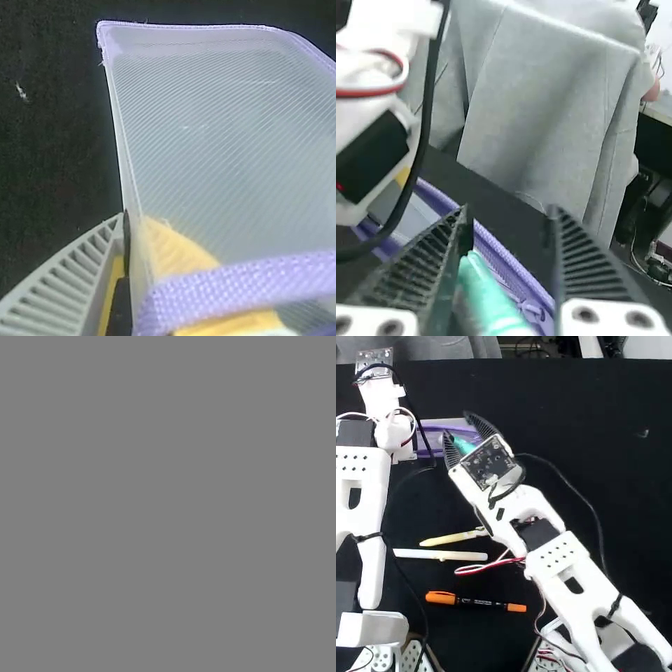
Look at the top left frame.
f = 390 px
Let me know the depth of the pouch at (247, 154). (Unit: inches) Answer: ~8.9 inches
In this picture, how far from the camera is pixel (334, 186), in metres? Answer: ~0.220 metres
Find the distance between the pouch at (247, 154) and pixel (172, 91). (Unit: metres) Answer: ~0.060 metres
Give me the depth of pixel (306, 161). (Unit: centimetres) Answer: ~22.7 centimetres
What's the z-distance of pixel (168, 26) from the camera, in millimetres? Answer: ~256 millimetres
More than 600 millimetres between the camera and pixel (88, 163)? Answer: no
